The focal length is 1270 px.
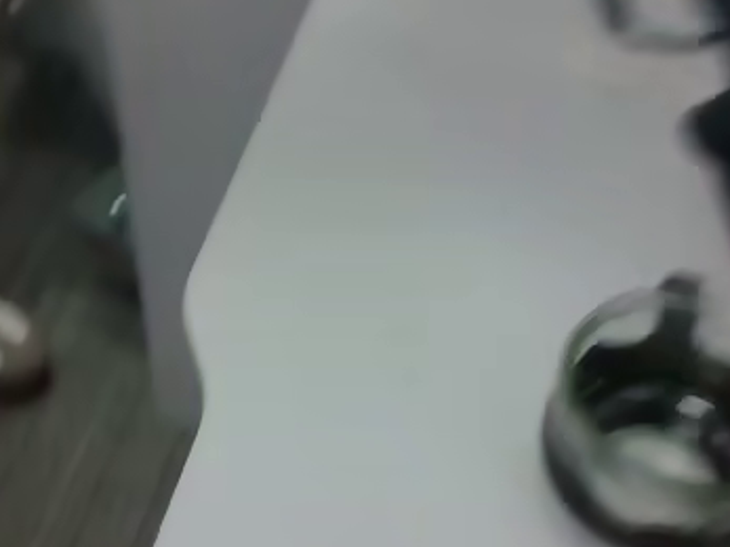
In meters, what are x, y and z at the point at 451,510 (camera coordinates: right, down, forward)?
(0.027, 0.075, 0.402)

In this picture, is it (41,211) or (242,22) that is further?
(41,211)

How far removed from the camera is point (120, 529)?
4.067 ft

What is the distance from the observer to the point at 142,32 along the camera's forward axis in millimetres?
925

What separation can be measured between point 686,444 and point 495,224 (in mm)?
117

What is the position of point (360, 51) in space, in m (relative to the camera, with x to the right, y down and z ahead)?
(-0.002, -0.095, 0.553)

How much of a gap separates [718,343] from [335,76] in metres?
0.211

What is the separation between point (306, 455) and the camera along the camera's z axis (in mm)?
414

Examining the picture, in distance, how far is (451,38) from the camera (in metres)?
0.560

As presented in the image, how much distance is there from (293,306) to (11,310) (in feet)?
3.088

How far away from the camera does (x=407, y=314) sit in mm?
456

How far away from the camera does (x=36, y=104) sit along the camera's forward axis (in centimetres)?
166.8

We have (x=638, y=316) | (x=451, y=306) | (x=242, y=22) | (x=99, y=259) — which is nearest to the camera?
(x=638, y=316)

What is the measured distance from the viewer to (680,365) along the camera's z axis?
41.0 cm

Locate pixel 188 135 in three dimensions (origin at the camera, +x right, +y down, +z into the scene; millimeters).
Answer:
(-137, -107, 989)

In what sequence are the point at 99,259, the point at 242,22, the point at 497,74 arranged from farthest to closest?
the point at 99,259, the point at 242,22, the point at 497,74

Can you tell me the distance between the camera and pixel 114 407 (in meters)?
1.337

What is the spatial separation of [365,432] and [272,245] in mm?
91

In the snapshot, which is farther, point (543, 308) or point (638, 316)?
point (543, 308)

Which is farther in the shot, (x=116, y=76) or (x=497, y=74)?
(x=116, y=76)

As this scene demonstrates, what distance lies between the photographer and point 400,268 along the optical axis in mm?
470

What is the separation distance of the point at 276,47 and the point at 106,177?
60.7 centimetres

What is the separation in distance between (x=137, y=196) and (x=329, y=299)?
631mm
